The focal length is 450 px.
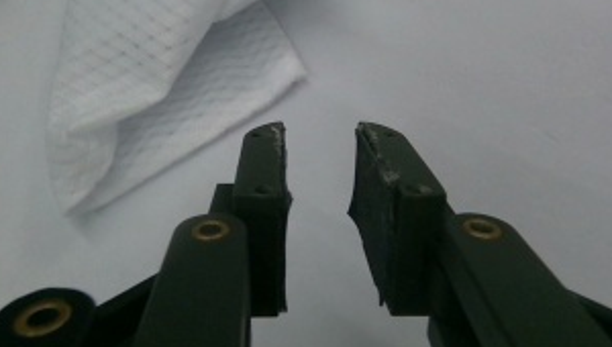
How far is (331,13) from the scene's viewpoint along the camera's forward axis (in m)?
0.191

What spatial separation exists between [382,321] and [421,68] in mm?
95

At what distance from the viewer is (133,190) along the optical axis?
0.174 meters

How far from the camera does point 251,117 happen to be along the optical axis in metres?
0.177

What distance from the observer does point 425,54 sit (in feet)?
0.571

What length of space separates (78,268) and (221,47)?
0.107 meters

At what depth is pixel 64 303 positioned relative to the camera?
6.0 cm

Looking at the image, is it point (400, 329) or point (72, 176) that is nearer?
point (400, 329)

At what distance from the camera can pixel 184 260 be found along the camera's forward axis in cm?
6.5

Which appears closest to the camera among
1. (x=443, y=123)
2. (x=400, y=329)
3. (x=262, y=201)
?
(x=262, y=201)

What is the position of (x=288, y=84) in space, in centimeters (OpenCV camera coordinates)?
(-0.7, -3.6, 17.9)

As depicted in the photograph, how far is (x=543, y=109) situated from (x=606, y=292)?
0.063 m

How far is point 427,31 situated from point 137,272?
145mm

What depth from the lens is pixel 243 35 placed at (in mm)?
195

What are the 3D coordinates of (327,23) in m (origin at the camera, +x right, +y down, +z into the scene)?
(0.009, -0.065, 0.189)

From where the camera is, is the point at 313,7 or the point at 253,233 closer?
the point at 253,233

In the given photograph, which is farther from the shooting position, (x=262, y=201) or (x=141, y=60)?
(x=141, y=60)

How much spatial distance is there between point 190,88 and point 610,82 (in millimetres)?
161

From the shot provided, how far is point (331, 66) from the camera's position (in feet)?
0.591

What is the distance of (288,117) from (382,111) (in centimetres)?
3.6

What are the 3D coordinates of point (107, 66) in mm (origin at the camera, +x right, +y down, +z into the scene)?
(-76, -41, 166)

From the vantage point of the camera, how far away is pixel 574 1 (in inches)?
6.75

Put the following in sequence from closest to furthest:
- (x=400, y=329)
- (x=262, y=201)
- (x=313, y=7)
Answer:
(x=262, y=201), (x=400, y=329), (x=313, y=7)
